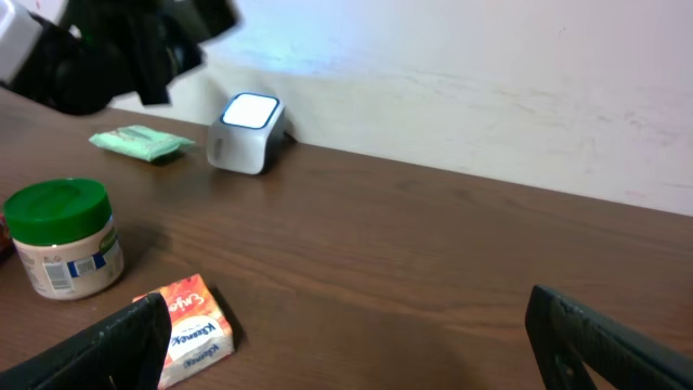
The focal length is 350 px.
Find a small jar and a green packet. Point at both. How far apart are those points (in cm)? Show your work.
Small jar: pixel (59, 217), depth: about 25.0 cm
Green packet: pixel (135, 141), depth: about 50.8 cm
Difference across the image: about 13.5 cm
Depth difference = 50.8 - 25.0 = 25.8 cm
Distance = sqrt(difference across the image^2 + depth difference^2) = sqrt(13.5^2 + 25.8^2) = 29.1 cm
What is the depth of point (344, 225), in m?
0.425
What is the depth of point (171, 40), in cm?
31.3
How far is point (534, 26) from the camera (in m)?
0.485
